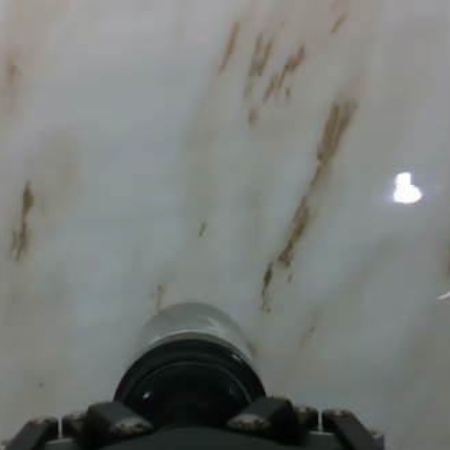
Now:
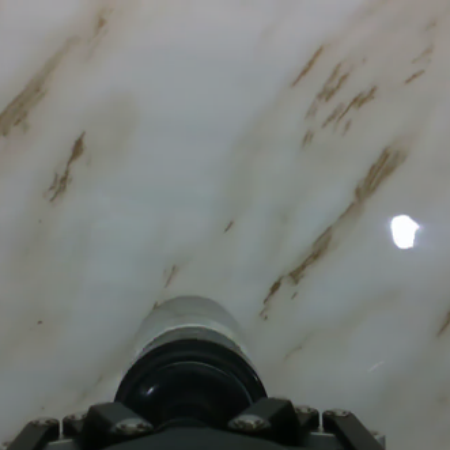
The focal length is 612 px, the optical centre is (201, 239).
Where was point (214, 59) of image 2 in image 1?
[134, 69]
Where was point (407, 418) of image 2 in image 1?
[445, 369]
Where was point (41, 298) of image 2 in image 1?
[36, 359]
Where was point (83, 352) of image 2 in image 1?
[95, 402]
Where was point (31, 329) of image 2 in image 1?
[36, 394]
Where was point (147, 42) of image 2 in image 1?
[64, 73]
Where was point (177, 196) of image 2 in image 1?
[140, 215]
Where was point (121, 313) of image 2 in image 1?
[121, 350]
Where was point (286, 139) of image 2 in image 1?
[231, 125]
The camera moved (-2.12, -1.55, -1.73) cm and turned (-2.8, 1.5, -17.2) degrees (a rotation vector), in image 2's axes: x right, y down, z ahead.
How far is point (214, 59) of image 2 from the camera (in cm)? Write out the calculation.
In image 1: (134, 69)
Lens distortion: small
Without the rotation = (134, 69) rotated by (2.8, -1.5, 17.2) degrees = (176, 21)
Shift in x = 176 - 214 = -38 px
Pixels from centre = 176 - 201 = -25 px
Depth = (focal length · move right - pixels from centre · move ahead) / shift = (612 · (-2.12) - (-25) · (-1.73)) / (-38) = (-1297.44 - 43.25) / (-38) = -1340.69 / (-38) = 35.3 cm
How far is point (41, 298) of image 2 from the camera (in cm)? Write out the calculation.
In image 1: (36, 359)
Lens distortion: small
Without the rotation = (36, 359) rotated by (2.8, -1.5, 17.2) degrees = (-4, 273)
Shift in x = -4 - 41 = -45 px
Pixels from centre = -4 - 201 = -205 px
Depth = (focal length · move right - pixels from centre · move ahead) / shift = (612 · (-2.12) - (-205) · (-1.73)) / (-45) = (-1297.44 - 354.65) / (-45) = -1652.09 / (-45) = 36.7 cm
